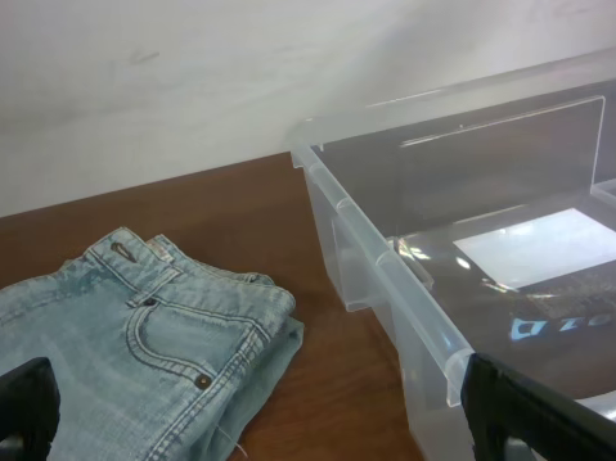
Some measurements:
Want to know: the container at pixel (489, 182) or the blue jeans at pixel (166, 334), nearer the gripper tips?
The blue jeans
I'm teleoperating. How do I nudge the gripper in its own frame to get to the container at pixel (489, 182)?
21.1 cm right, then 5.9 cm down, then 30.1 cm forward
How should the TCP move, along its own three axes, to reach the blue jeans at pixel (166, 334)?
7.0 cm left, then 12.7 cm down, then 16.6 cm forward
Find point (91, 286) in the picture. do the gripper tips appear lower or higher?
Lower
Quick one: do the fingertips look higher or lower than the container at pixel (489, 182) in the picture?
Lower
